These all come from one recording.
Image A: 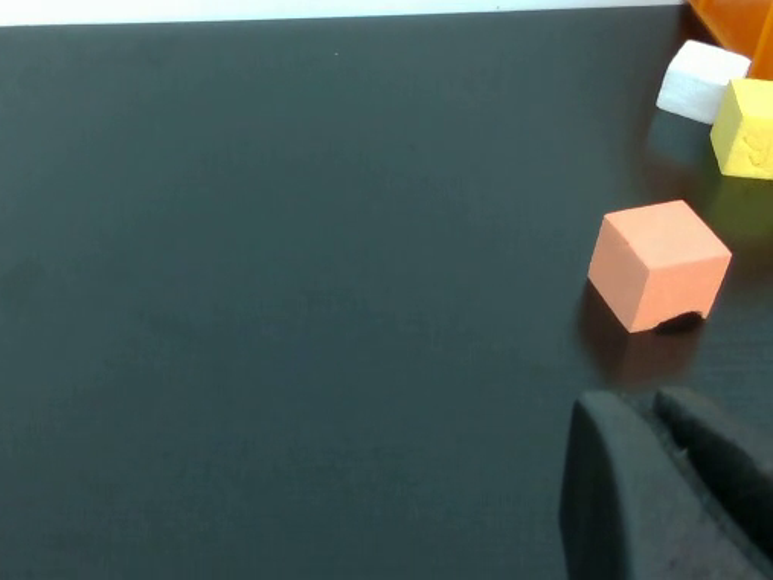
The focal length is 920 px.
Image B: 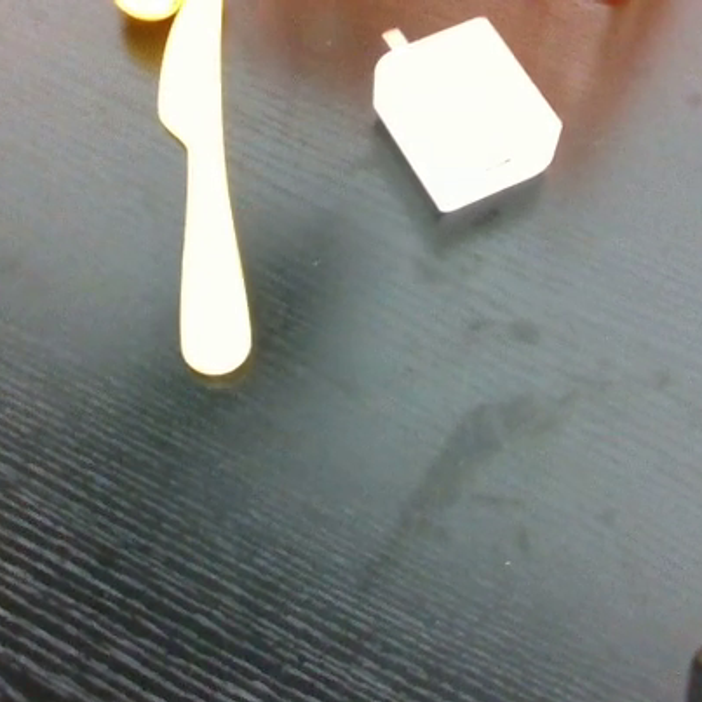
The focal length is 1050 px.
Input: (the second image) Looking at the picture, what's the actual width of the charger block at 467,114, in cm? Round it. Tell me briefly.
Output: The breadth of the charger block at 467,114 is about 5 cm.
